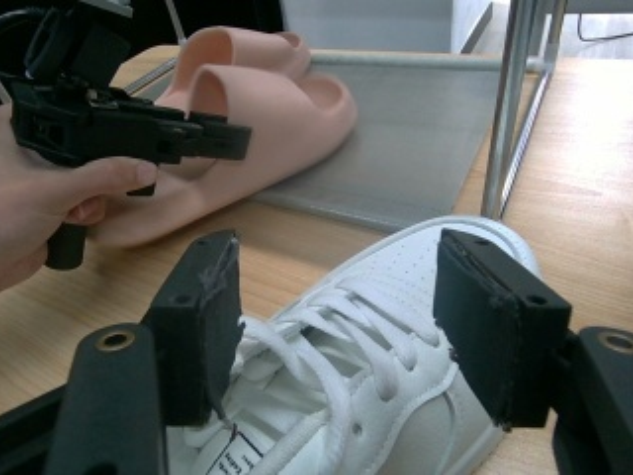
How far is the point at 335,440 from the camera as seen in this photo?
0.106 meters

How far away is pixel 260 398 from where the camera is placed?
0.153m

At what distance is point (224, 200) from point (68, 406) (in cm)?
27.9

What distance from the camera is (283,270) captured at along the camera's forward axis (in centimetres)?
28.4

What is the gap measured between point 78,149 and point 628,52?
210.0 cm

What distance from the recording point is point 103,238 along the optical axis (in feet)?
0.951

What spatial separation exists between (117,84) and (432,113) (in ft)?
1.444

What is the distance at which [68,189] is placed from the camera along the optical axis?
232 mm

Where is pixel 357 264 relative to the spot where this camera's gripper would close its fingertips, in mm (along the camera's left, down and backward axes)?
(-14, 6, -90)

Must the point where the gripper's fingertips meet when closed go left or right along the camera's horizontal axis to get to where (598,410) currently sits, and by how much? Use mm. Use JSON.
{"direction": "right", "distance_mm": 34}

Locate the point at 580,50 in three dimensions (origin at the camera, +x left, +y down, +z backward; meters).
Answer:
(-1.067, -0.757, -1.763)

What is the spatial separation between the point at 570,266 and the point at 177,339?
9.77 inches

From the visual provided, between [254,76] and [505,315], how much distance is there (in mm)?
297

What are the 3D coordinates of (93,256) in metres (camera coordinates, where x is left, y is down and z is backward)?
(0.172, 0.015, -0.325)

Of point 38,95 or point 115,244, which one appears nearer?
point 38,95

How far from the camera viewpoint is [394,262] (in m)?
0.194

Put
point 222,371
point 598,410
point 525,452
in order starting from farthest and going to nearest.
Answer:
1. point 525,452
2. point 222,371
3. point 598,410

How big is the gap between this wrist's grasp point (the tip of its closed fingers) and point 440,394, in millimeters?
62

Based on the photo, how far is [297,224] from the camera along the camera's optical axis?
1.030 feet

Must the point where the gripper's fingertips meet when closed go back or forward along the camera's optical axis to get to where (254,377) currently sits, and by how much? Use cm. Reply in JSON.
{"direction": "forward", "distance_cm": 4.4}

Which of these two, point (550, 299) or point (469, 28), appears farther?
point (469, 28)

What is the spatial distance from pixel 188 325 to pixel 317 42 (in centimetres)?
197.5

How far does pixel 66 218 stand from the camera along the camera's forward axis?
0.821 ft

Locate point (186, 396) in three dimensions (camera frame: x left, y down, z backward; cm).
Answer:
(2.2, 2.7, -7.3)

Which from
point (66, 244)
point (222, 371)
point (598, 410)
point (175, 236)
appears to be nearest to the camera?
point (598, 410)

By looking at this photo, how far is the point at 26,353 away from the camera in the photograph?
266mm

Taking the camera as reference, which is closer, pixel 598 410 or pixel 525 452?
pixel 598 410
